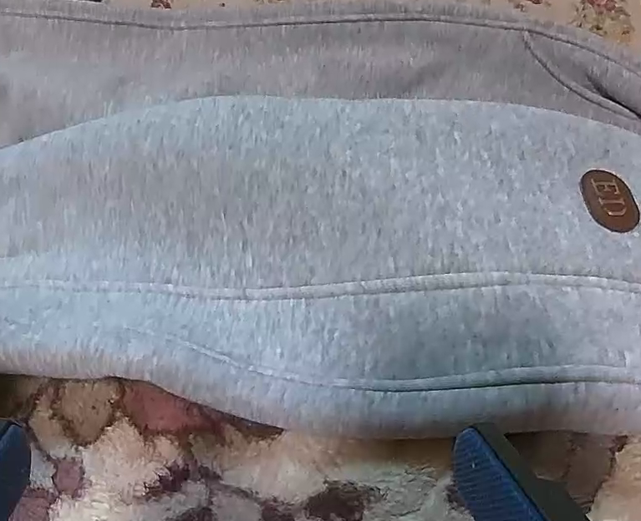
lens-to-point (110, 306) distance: 21.7 centimeters
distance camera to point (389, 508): 16.7 centimeters
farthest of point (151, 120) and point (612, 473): point (151, 120)
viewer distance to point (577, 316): 18.0 centimeters
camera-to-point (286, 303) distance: 22.0 centimeters
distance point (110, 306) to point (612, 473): 22.8 centimeters
